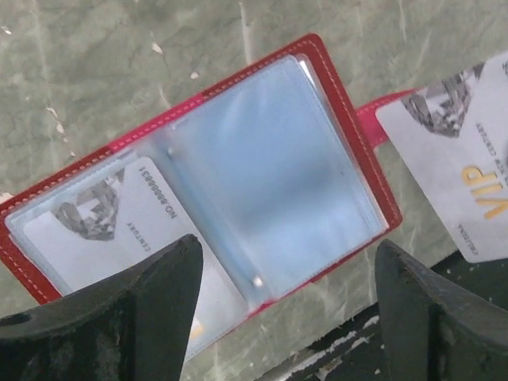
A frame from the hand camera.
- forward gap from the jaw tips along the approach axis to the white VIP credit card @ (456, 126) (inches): 1.4
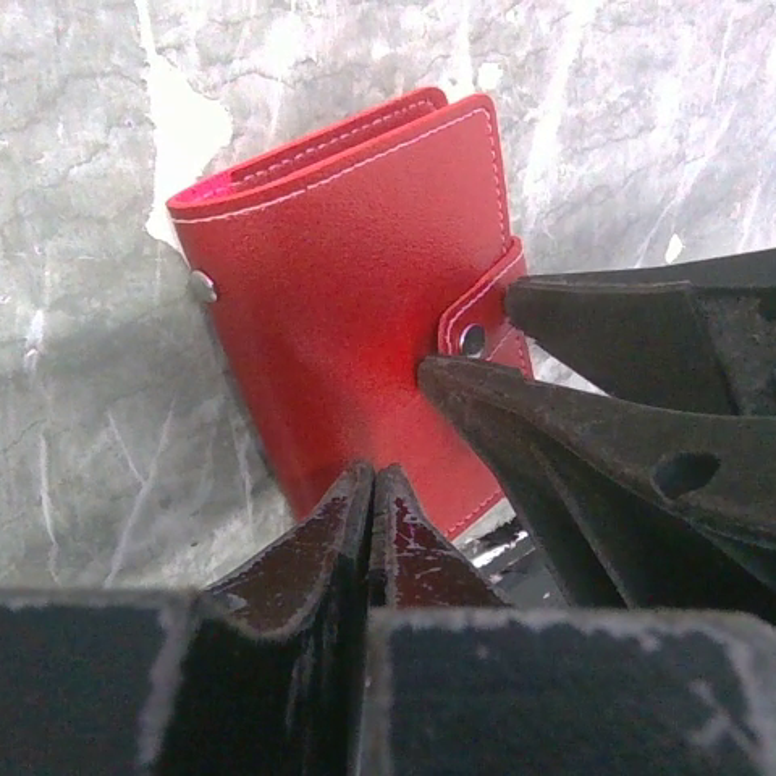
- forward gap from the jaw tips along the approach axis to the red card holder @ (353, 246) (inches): 1.3
